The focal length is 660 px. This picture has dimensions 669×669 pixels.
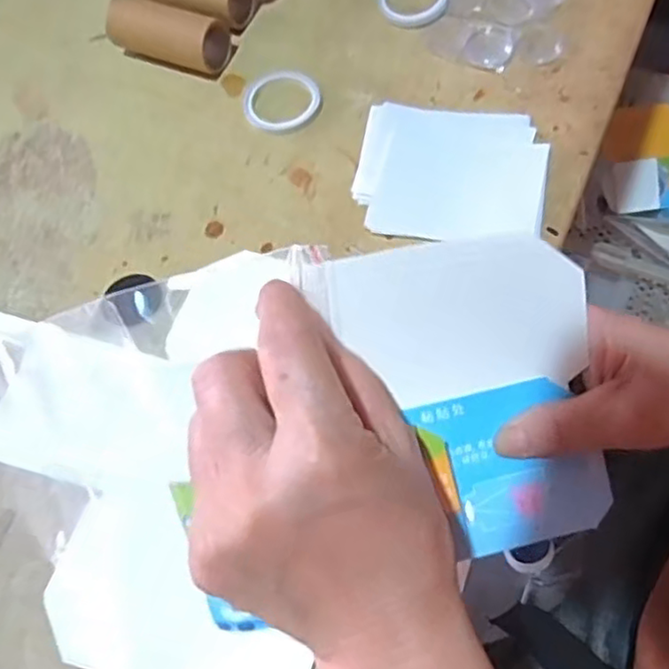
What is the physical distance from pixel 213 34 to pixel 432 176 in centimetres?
17.7

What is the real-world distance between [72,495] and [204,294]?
0.12 m

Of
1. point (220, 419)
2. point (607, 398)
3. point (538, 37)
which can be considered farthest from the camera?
point (538, 37)

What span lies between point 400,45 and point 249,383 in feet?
1.04

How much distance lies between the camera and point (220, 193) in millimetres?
418

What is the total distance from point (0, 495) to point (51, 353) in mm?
76

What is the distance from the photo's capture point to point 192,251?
0.41 meters

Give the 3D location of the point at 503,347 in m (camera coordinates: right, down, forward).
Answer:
(0.072, 0.006, 0.263)

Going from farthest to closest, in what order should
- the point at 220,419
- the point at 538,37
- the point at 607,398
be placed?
the point at 538,37 > the point at 607,398 > the point at 220,419

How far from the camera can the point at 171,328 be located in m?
0.38

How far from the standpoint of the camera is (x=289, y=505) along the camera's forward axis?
196 mm

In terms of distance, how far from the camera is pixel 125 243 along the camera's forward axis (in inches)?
16.43

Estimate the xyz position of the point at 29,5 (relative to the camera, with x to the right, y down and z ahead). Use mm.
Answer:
(-206, -230, 521)

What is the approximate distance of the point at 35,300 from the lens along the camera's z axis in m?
0.41

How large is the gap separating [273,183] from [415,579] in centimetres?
27.4

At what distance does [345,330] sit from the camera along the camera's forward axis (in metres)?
0.27

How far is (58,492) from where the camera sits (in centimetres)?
35.3

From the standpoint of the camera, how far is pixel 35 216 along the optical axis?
0.43 m

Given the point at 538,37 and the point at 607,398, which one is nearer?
the point at 607,398

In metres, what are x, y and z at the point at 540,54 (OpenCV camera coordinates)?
(0.136, -0.180, 0.416)

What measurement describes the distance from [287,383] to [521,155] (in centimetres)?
24.9

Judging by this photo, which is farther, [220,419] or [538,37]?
[538,37]
